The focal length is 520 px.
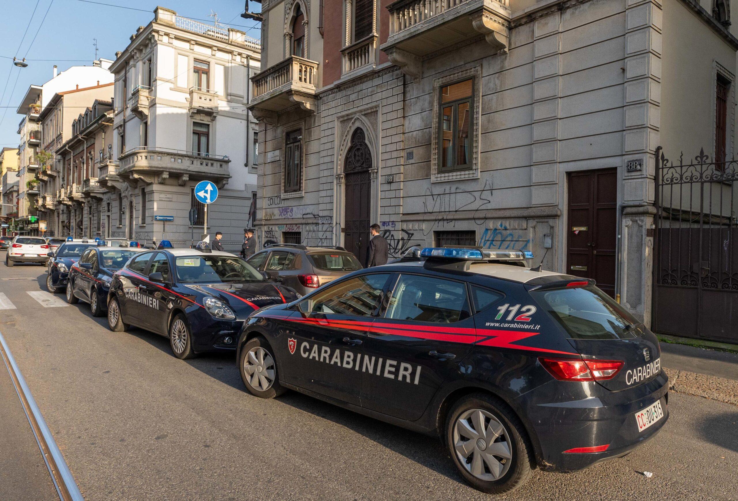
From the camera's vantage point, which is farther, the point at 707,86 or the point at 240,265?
the point at 707,86

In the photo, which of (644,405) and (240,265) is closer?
(644,405)

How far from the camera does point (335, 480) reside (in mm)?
3621

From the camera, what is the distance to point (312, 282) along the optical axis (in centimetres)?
969

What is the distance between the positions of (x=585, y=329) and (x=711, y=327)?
21.8 feet

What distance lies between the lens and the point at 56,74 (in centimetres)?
6900

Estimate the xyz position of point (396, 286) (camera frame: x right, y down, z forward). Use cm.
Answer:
(23, 29, 434)

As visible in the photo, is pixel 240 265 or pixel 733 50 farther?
pixel 733 50

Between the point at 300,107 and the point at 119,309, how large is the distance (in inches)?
431

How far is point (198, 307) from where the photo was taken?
683cm

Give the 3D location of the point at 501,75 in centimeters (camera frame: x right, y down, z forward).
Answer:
(301, -397, 1191)

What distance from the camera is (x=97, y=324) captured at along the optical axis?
9.81 metres

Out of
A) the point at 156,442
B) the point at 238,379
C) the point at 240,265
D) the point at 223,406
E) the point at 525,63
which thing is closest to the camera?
the point at 156,442

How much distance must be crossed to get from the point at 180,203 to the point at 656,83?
27.6 metres

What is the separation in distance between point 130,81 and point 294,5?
20.4 m

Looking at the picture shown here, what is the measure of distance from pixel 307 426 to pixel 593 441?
7.96ft

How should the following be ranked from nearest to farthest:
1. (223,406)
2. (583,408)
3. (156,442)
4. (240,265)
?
(583,408), (156,442), (223,406), (240,265)

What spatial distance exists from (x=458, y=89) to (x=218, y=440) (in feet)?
35.8

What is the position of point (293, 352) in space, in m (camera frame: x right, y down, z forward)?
(-0.72, 0.96, 4.96)

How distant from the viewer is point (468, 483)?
3607 millimetres

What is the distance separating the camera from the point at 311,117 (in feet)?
59.6

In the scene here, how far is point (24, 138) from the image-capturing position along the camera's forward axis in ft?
242

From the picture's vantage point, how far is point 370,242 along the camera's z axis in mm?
11461
